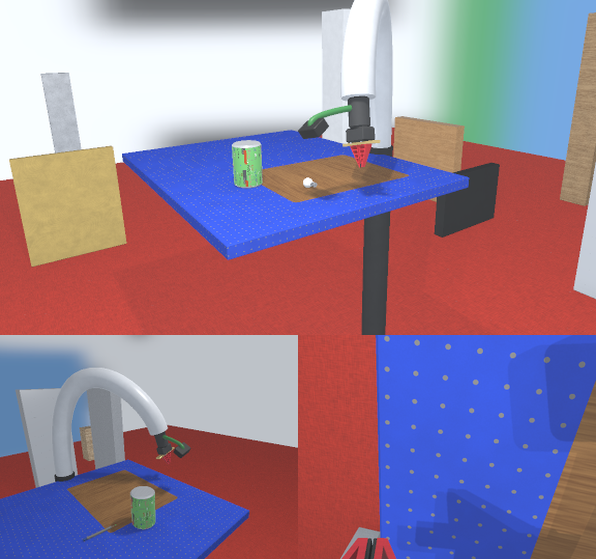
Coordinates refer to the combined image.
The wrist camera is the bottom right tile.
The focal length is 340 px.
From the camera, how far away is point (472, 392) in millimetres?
173

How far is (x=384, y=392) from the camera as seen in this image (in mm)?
183

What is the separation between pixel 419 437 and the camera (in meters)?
0.193

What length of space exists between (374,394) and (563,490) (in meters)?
1.135

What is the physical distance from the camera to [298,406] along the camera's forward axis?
1.346 metres

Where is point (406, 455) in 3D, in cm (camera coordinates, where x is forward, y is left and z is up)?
(20.1, 2.4, -0.5)

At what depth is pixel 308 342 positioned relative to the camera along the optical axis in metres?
1.200

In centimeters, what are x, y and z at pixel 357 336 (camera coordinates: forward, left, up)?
(115.3, 30.8, 38.2)

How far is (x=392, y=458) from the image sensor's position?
20.4cm

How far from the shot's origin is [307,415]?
1360 millimetres

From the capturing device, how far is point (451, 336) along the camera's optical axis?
6.35 inches

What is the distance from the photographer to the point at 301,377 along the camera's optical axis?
1.277m

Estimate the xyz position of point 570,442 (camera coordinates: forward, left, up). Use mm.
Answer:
(176, -64, 2)
